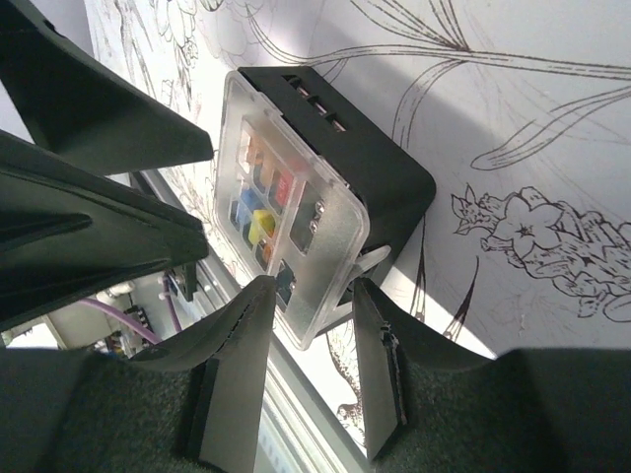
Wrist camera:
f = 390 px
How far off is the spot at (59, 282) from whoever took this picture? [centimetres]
11.9 cm.
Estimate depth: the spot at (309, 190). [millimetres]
128 mm.
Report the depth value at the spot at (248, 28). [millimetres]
200 mm.
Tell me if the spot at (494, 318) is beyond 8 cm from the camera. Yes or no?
Yes.
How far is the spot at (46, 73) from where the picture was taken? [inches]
6.3 in.
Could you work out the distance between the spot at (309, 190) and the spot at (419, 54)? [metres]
0.056 m.
